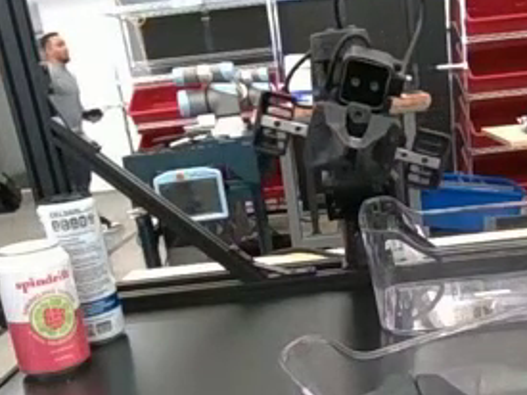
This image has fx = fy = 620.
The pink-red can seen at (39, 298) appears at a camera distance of 58 cm.
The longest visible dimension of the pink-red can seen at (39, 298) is 13 cm.
